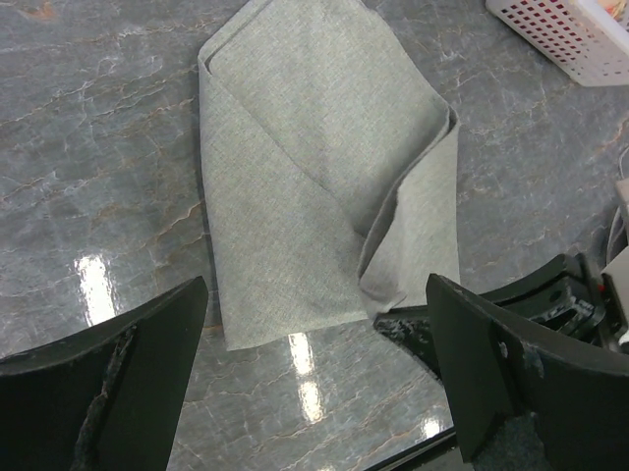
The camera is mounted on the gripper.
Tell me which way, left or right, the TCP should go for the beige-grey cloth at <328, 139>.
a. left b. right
b

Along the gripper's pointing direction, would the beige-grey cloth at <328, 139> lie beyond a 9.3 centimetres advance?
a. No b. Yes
b

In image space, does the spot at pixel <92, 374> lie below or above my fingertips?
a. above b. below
b

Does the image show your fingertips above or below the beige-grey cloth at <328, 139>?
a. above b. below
b

